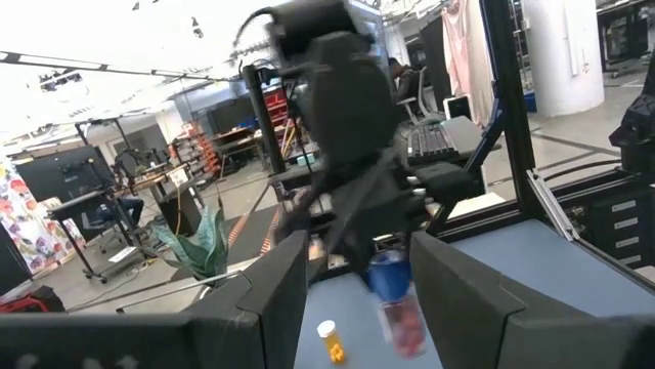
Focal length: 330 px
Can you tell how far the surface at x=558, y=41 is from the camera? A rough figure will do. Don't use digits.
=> three hundred forty-nine centimetres
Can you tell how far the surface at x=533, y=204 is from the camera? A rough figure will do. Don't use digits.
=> sixty-six centimetres
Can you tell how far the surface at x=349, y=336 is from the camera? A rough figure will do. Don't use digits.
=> fifty-four centimetres
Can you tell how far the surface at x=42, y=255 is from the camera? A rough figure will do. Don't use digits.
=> four hundred nineteen centimetres
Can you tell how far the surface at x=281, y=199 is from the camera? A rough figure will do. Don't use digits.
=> one hundred twenty-eight centimetres
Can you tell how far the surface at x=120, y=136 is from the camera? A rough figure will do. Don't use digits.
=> four hundred seventy-three centimetres
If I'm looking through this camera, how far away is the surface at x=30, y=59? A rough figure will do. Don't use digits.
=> three hundred fifteen centimetres
